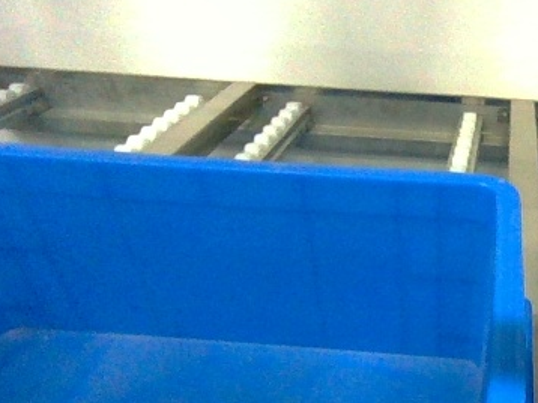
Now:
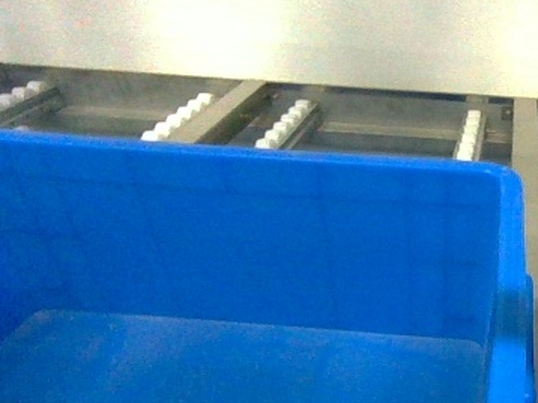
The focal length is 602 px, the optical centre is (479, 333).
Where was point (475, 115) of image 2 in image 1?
[471, 117]
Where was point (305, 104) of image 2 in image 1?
[296, 106]
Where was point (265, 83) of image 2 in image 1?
[255, 85]
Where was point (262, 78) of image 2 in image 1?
[252, 80]
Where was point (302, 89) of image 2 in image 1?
[293, 91]
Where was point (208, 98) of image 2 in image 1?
[196, 100]
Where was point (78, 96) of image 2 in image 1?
[63, 99]
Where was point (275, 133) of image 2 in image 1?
[265, 137]
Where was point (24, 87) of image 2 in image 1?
[6, 90]
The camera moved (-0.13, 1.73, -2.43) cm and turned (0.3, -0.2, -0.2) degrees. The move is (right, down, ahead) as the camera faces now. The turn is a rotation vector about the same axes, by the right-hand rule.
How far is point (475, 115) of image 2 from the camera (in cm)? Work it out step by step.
In image 1: (471, 117)
Lens distortion: small
Corrected for the turn = (471, 117) rotated by (-0.3, 0.2, 0.2) degrees = (474, 121)
Shift in y = 121 - 115 = 6 px, too small to triangulate
Estimated depth ≈ 98.7 cm
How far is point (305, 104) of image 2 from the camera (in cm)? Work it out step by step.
In image 1: (296, 106)
Lens distortion: small
Corrected for the turn = (296, 106) rotated by (-0.3, 0.2, 0.2) degrees = (299, 109)
Shift in x = 299 - 305 = -6 px, too small to triangulate
Estimated depth ≈ 99.4 cm
